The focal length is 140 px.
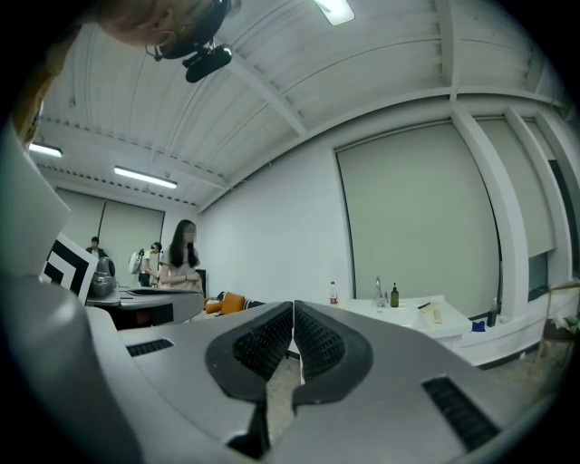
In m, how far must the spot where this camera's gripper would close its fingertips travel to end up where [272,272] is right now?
1.795

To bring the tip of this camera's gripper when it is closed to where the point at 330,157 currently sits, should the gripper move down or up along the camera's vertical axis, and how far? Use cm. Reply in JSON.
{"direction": "up", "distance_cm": 99.7}

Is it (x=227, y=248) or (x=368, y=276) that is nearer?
(x=368, y=276)

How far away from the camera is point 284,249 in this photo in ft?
5.753

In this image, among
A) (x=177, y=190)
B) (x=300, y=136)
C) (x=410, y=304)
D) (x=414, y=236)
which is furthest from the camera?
(x=177, y=190)

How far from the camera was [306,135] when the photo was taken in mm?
1601

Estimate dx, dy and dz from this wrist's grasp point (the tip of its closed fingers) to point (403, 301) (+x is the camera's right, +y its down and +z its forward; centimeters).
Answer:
(94.3, 52.2, 78.4)

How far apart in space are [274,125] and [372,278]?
2.268m

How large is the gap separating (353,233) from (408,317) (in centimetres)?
94.6

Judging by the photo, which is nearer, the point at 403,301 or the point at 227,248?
the point at 403,301

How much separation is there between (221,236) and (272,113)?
2564 millimetres

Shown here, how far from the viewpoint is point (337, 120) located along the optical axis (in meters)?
1.350

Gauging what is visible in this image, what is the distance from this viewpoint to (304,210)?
5.446 ft

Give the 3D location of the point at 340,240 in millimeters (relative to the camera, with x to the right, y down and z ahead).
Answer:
(484, 77, 1334)

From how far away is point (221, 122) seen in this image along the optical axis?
57.44 inches

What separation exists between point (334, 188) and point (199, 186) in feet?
10.244

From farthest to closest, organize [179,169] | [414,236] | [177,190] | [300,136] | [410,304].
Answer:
[177,190] > [179,169] > [300,136] > [414,236] > [410,304]

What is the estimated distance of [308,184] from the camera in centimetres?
168.0

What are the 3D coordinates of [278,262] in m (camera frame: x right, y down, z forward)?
(-0.178, 0.387, 1.771)

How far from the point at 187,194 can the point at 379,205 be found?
4.257 metres

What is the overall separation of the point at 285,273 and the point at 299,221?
2.193 feet

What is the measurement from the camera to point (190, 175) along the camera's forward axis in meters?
2.121

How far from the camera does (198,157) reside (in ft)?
6.530

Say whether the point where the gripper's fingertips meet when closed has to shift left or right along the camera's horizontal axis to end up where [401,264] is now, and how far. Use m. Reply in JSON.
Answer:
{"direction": "right", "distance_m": 1.050}

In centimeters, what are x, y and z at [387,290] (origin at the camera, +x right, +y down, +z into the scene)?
(92.5, 56.0, 111.8)

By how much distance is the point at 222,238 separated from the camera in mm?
2844
